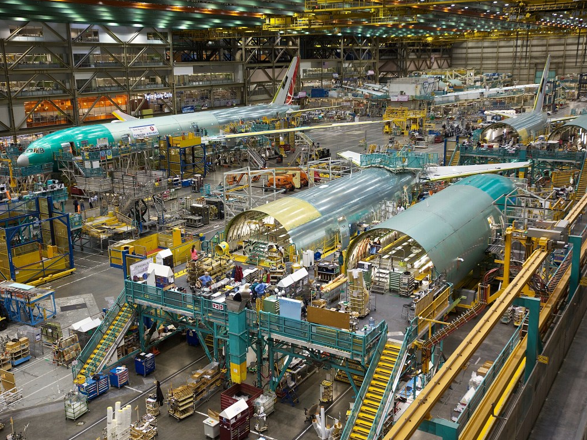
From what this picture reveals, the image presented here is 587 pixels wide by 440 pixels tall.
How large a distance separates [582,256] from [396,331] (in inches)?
500

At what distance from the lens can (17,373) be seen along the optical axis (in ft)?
79.0

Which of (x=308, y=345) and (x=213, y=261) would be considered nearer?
(x=308, y=345)

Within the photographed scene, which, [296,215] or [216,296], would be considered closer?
[216,296]

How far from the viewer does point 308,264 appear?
27.9 m

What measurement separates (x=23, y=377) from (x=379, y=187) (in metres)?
24.0

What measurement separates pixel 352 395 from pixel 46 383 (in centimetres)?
1233

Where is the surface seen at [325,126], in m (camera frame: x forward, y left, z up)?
(61.68, -3.39, 9.90)

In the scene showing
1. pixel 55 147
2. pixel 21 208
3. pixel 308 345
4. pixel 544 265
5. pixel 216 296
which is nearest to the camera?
pixel 308 345

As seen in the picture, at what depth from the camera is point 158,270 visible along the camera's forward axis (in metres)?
24.9

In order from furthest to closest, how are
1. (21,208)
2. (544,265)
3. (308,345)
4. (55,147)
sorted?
1. (55,147)
2. (21,208)
3. (544,265)
4. (308,345)

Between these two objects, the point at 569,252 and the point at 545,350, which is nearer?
the point at 545,350

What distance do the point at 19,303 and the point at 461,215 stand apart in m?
22.3

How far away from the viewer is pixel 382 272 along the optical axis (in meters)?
25.0

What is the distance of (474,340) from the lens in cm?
1639

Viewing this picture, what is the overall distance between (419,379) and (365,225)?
15.0m

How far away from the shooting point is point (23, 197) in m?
35.5

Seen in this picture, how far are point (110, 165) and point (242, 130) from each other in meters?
21.1

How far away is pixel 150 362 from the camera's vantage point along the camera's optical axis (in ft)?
78.1

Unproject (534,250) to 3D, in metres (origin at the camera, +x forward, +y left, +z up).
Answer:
(25.30, -10.41, -1.33)

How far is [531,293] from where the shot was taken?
25685mm

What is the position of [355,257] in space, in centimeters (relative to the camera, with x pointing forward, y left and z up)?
(2875, -308, -184)

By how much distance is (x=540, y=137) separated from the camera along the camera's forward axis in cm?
5611
